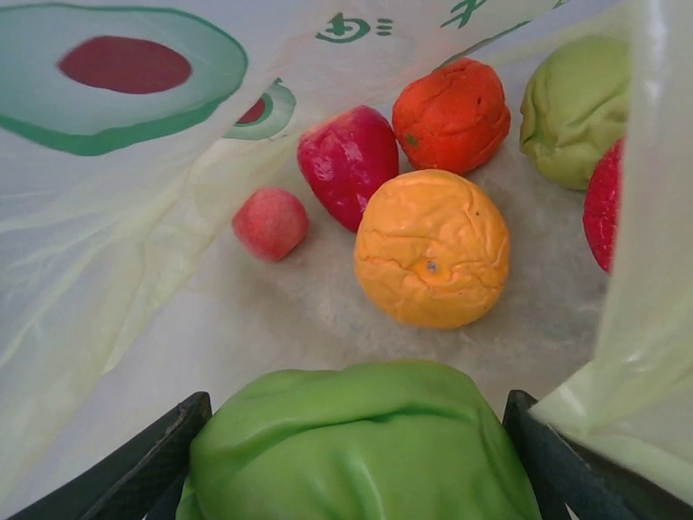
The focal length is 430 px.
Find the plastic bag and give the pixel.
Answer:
[119,228]

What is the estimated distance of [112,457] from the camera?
0.213 feet

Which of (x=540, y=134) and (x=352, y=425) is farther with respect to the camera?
(x=540, y=134)

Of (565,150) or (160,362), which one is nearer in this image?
(565,150)

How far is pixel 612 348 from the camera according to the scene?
0.14m

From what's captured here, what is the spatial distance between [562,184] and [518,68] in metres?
0.12

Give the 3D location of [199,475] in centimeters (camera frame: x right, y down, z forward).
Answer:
(-2.8, 4.0, 7.7)

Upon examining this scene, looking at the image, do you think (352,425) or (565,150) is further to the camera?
(565,150)

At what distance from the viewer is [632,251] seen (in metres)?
0.15

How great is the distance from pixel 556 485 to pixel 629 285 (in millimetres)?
102

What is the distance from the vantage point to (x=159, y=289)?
272mm

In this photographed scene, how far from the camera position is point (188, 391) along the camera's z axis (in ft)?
0.74

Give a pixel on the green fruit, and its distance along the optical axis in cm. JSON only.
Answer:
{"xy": [352, 460], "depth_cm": 6.1}

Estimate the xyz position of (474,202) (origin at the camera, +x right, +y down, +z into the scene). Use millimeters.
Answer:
(48, -22, 162)

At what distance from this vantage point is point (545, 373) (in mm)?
172

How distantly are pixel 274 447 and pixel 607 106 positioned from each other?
0.619ft

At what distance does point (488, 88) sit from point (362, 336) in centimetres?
13.9

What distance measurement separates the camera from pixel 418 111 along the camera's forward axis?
0.22 m

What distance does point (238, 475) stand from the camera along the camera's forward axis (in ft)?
0.22
